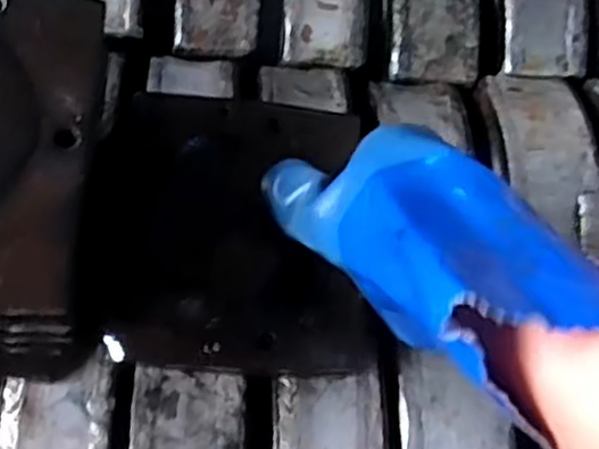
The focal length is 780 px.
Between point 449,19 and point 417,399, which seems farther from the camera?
point 449,19

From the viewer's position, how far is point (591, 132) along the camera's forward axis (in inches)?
21.59

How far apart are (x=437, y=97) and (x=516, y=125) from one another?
54 mm

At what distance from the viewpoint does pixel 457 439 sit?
1.392ft

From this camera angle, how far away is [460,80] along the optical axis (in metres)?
0.577

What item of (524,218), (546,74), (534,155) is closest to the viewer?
(524,218)

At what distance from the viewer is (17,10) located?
35.3 cm

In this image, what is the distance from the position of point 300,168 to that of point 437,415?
151 millimetres

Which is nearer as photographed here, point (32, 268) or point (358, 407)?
point (32, 268)

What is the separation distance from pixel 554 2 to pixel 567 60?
4.3 cm

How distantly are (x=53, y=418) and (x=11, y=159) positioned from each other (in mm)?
149

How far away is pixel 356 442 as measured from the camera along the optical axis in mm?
417

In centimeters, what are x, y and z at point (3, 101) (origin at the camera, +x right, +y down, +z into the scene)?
(-12.7, -5.3, 32.9)

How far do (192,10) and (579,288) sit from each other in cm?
35.1

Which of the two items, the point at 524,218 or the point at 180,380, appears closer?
the point at 524,218

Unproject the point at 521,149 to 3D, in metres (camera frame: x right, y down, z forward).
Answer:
(0.138, -0.046, 0.530)

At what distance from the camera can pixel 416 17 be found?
22.55 inches

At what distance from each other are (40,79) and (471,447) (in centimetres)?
28.7

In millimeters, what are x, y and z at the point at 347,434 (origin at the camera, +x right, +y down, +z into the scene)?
(25, 112, 417)

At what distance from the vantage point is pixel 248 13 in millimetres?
558

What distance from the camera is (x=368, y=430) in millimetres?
421

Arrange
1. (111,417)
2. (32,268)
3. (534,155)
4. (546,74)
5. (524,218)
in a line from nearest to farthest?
1. (32,268)
2. (524,218)
3. (111,417)
4. (534,155)
5. (546,74)

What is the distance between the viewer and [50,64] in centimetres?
34.1
